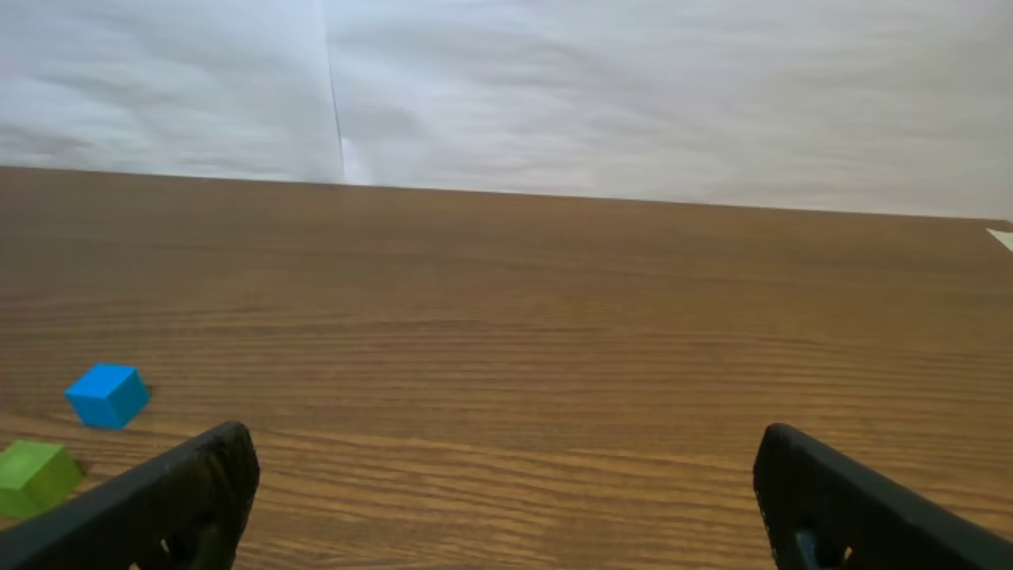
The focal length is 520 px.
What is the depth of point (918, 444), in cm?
32.2
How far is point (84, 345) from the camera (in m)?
0.377
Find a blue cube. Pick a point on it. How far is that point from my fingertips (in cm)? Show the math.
Where the fingertips would meet: at (505, 449), depth: about 9.9 cm
Blue cube: at (108, 395), depth: about 30.4 cm
Ahead = object depth - fingertip depth = 30.4 - 9.9 = 20.5 cm
Right of the fingertips: about -23.4 cm
Down from the fingertips: about 3.1 cm
Total distance = sqrt(ahead^2 + right^2 + down^2) = sqrt(20.5^2 + (-23.4)^2 + 3.1^2) = 31.3 cm
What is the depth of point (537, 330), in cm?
41.1
